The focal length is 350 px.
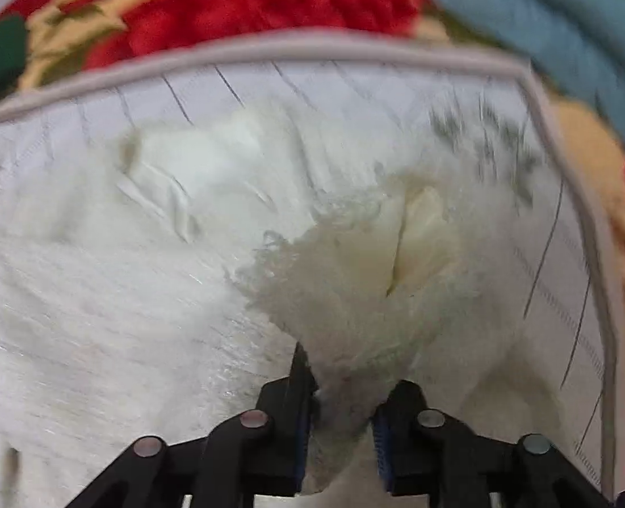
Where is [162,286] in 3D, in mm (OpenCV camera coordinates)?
(-110, 23, 238)

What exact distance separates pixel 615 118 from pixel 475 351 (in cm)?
32.1

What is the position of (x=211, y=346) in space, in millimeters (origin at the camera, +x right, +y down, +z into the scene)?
(-67, 60, 218)

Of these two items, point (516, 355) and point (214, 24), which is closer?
point (516, 355)

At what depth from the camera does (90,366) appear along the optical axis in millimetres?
222

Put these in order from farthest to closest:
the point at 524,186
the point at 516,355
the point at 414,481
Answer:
the point at 524,186 > the point at 516,355 > the point at 414,481

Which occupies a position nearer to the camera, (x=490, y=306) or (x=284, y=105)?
(x=490, y=306)

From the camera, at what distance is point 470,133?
288mm

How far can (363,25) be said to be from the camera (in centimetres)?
35.6

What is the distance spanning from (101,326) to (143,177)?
5.01 inches

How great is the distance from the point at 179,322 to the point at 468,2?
47.0cm

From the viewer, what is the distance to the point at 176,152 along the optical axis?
0.906 ft

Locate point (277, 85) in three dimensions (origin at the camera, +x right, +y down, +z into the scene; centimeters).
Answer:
(-3.6, -16.9, 32.0)

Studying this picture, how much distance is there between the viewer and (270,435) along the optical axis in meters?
0.07

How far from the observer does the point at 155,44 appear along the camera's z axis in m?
0.37

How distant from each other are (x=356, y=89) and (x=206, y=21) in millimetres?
249

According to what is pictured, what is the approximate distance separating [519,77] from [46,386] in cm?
57.5

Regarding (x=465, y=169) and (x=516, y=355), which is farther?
(x=465, y=169)

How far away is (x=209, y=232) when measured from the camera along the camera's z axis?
0.24m

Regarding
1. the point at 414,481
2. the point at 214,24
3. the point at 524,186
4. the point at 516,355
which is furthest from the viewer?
the point at 214,24

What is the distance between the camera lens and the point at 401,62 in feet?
1.08

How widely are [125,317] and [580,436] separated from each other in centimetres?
35.1

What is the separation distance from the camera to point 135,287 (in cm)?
23.9
